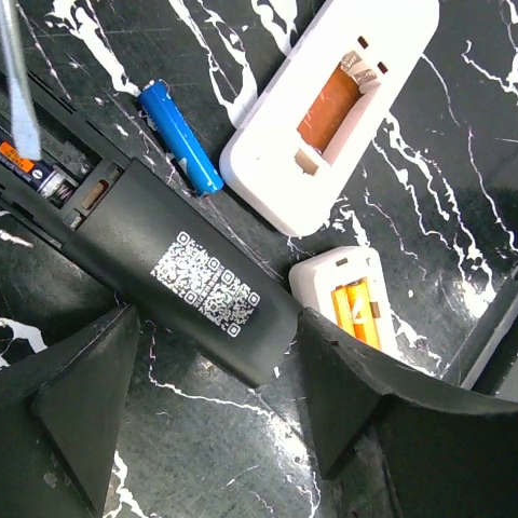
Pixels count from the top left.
If your eyes travel down the frame, which of the printed code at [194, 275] or the blue battery at [157, 101] is the final one they meet?
Answer:
the printed code
Sweeping a ruler's edge bottom-to-top across the picture, which object does it meet first, the blue battery at [157, 101] or the printed code?
Answer:
the printed code
